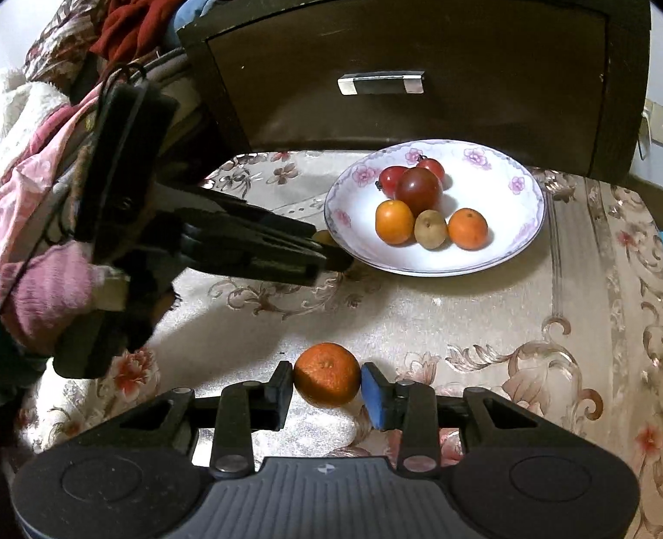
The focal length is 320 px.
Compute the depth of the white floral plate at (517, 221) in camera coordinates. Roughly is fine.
22 cm
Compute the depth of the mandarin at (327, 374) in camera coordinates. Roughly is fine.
13 cm
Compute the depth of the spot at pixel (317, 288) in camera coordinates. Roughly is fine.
25 cm
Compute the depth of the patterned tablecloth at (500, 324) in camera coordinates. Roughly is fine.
19 cm
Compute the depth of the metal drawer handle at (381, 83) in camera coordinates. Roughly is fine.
28 cm
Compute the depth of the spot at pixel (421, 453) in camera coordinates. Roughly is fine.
6 cm
